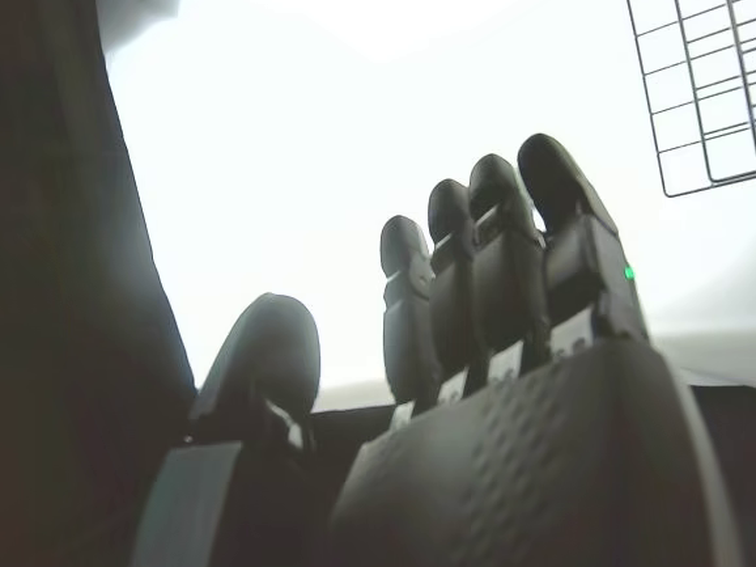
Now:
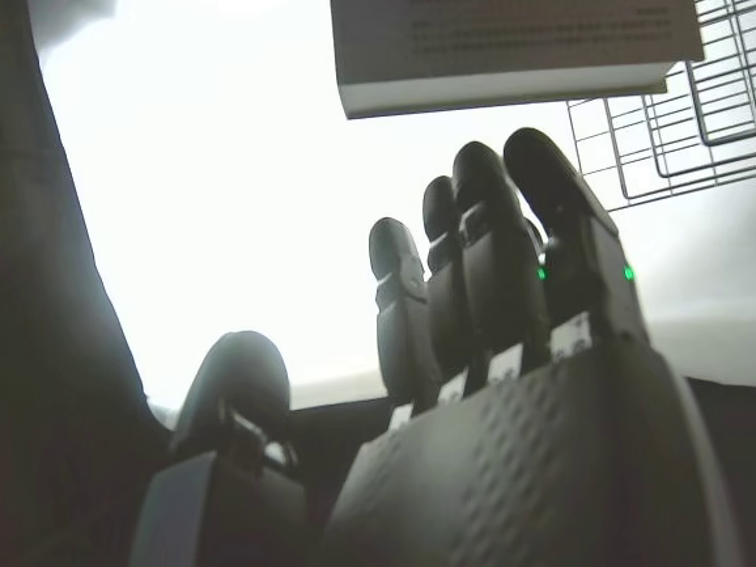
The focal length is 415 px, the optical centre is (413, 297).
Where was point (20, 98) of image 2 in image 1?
[90, 97]
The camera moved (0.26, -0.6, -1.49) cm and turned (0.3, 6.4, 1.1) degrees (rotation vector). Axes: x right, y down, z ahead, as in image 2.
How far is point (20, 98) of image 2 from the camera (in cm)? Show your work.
Same point in image 1: (90, 97)
Lens distortion: too large to triangulate
Estimated depth ~ 53.2 cm
